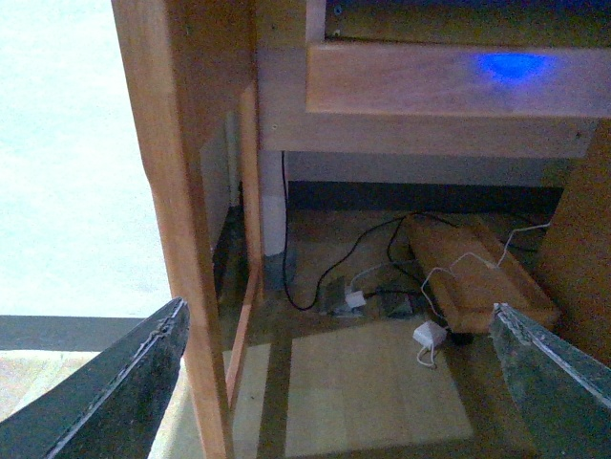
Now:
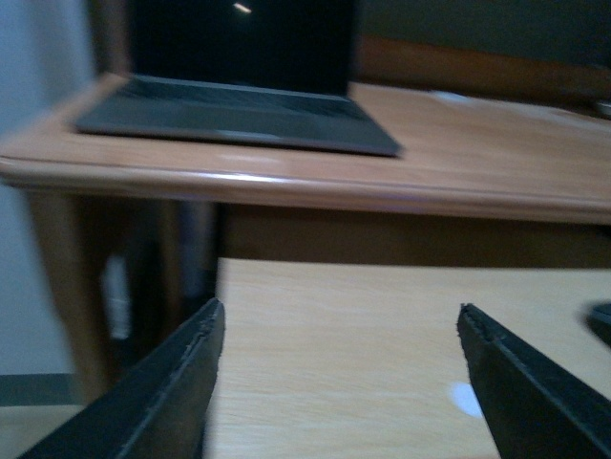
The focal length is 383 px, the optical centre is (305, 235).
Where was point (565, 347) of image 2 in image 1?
out of view
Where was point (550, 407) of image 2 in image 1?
on the gripper
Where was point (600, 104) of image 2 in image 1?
out of view
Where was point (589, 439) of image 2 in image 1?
on the gripper
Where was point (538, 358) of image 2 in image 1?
on the gripper
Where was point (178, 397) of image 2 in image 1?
on the gripper
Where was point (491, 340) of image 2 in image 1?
on the gripper
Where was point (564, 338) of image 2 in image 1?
out of view
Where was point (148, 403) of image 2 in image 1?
on the gripper
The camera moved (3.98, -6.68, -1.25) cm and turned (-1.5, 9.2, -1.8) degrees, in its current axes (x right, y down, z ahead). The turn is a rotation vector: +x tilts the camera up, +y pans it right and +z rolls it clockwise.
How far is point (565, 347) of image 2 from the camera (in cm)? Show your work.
Same point in image 1: out of view, so can't triangulate
Depth by eye ≈ 29.4 cm
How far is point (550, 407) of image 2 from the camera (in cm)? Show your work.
Same point in image 1: it moves with the camera, so can't triangulate
Depth by eye ≈ 6.8 cm
